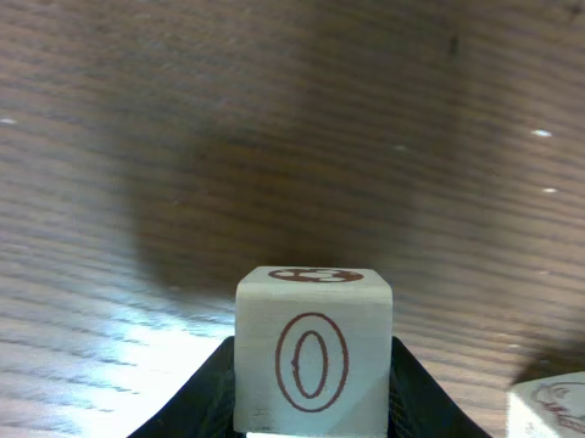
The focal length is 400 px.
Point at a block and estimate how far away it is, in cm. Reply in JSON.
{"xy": [312, 310], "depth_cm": 7.6}
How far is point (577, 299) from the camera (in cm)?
13.0
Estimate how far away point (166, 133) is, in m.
0.10
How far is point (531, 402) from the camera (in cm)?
12.3
